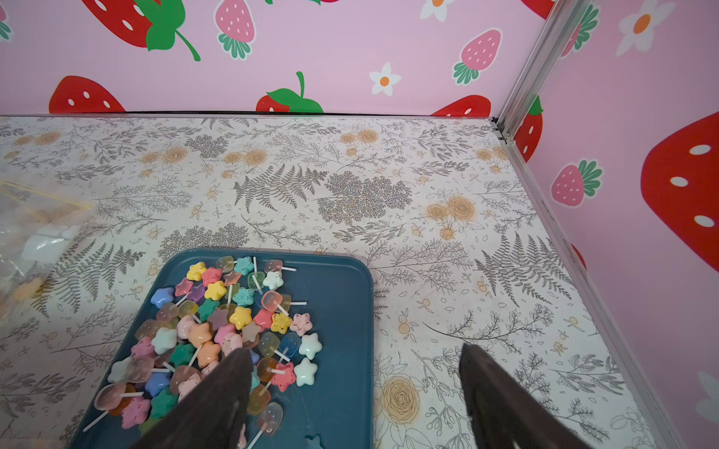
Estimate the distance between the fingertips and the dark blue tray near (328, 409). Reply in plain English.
roughly 20.2 centimeters
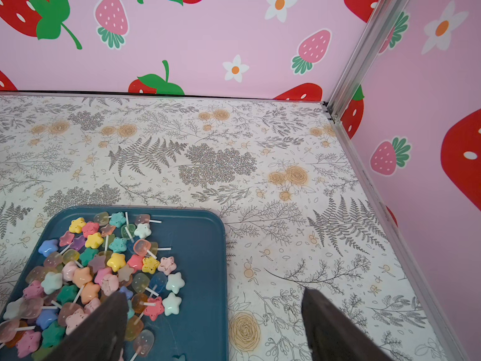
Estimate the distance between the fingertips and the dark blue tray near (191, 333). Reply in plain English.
roughly 20.3 centimeters
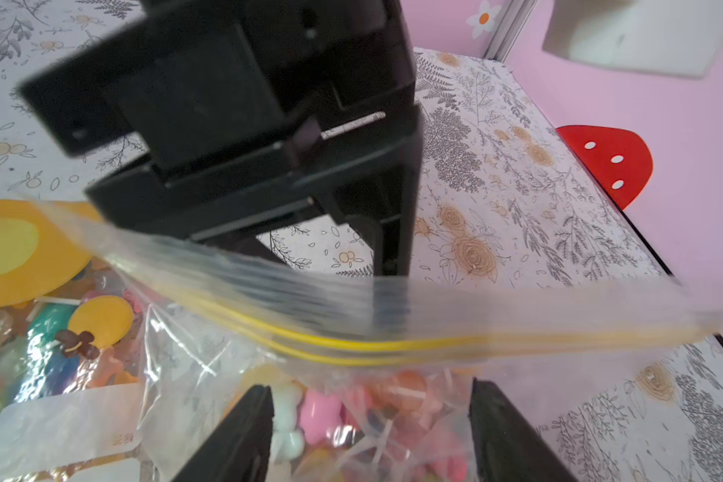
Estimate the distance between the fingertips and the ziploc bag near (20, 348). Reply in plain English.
roughly 19.1 centimeters
